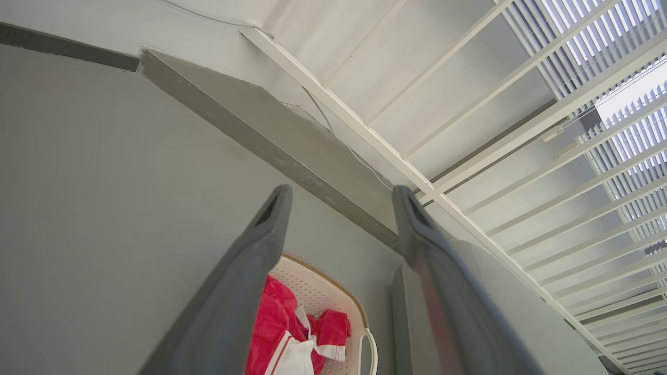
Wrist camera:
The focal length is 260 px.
Quick one: depth of the point at (207, 124)? Use a full sentence.

Along the camera's viewing axis, the point at (207, 124) is 71.8 cm out.

As seen in the photo, which lies farther from the camera: the point at (101, 266) or the point at (366, 232)? Use a full sentence.

Checking the point at (101, 266) against the point at (366, 232), the farther from the camera turns out to be the point at (366, 232).

Which of the point at (276, 116) and the point at (251, 122) is at the greater distance from the camera? Use a full sentence.

Measured from the camera, the farther of the point at (276, 116) and the point at (251, 122) is the point at (276, 116).

Where along the depth axis is the point at (258, 58), counting from the camera? Use a full sentence.

The point at (258, 58) appears at a camera distance of 79.2 cm.

Quick one: depth of the point at (345, 237)? Use a full sentence.

The depth of the point at (345, 237) is 84.6 cm.

